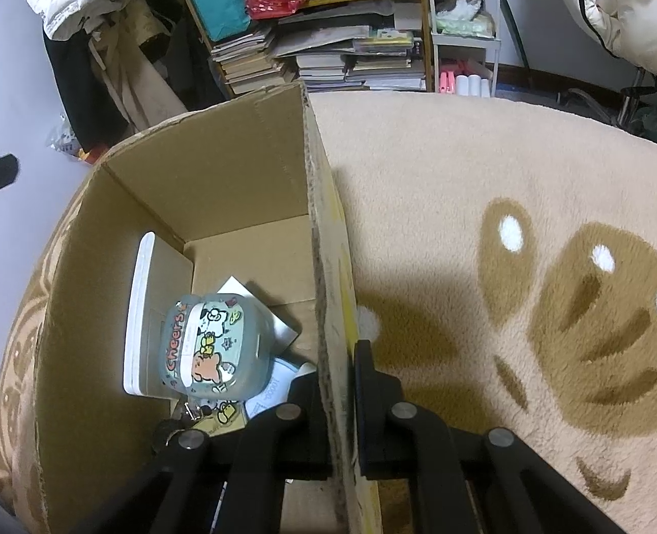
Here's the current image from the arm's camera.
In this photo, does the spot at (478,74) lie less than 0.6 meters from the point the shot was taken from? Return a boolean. False
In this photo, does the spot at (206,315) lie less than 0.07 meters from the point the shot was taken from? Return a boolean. False
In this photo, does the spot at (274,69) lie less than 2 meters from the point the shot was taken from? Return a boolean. True
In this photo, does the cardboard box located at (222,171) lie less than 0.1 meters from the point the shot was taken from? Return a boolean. False
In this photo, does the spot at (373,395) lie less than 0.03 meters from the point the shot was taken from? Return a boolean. False
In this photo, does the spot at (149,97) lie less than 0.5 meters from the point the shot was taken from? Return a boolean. False
